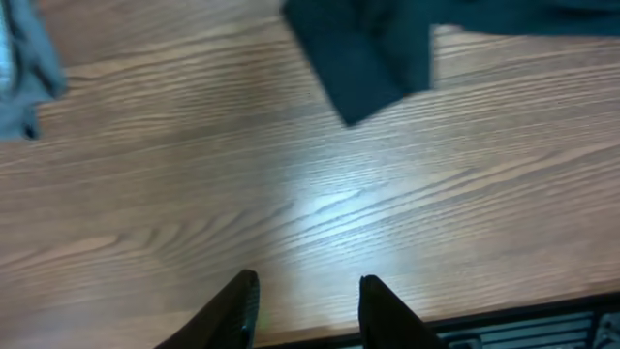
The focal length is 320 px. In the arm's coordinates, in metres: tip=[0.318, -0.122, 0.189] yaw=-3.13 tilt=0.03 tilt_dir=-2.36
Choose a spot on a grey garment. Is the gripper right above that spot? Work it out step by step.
Grey garment: at (33, 86)
Going straight down, the gripper lands at: (305, 118)
Offset right in the picture ≈ -0.208 m
Offset up in the picture ≈ 0.030 m
Picture right, in the arm's axes = (cos(yaw), sin(yaw)) = (cos(-3.13), sin(-3.13)) = (-1.000, -0.012)
Picture up, in the arm's axes = (-sin(yaw), cos(yaw)) = (0.012, -1.000)
Move = offset right * picture right + offset up * picture up = -0.208 * (-1.000, -0.012) + 0.030 * (0.012, -1.000) = (0.208, -0.028) m
New position = tip + move = (0.318, -0.122) + (0.208, -0.028) = (0.526, -0.150) m
Length of the move = sqrt(0.208^2 + (-0.028)^2) = 0.210 m
Lined up (within 0.02 m)? 0.210 >= 0.02, so no
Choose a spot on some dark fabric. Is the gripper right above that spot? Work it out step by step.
Dark fabric: at (364, 39)
Going straight down, the gripper lands at: (305, 118)
Offset right in the picture ≈ 0.047 m
Offset up in the picture ≈ 0.064 m
Picture right, in the arm's axes = (cos(yaw), sin(yaw)) = (cos(-3.13), sin(-3.13)) = (-1.000, -0.012)
Picture up, in the arm's axes = (-sin(yaw), cos(yaw)) = (0.012, -1.000)
Move = offset right * picture right + offset up * picture up = 0.047 * (-1.000, -0.012) + 0.064 * (0.012, -1.000) = (-0.046, -0.065) m
New position = tip + move = (0.318, -0.122) + (-0.046, -0.065) = (0.272, -0.187) m
Length of the move = sqrt((-0.046)^2 + (-0.065)^2) = 0.080 m
Lined up (within 0.02 m)? 0.080 >= 0.02, so no
